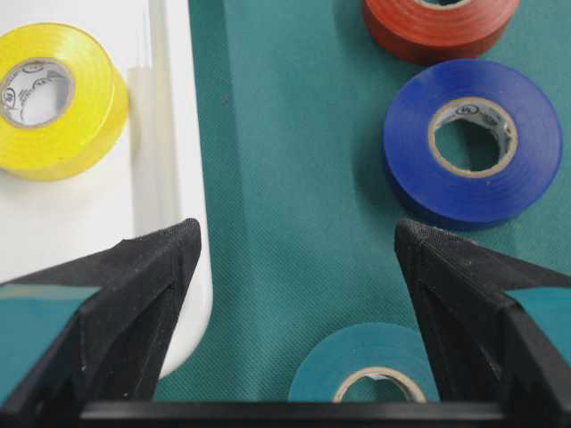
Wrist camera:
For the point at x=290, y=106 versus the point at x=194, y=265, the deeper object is the point at x=290, y=106.
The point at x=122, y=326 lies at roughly 4.6 inches from the camera.
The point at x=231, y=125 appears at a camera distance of 10.7 inches.
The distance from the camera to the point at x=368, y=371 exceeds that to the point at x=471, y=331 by 4.8 inches.
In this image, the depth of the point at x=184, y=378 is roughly 9.5 inches.
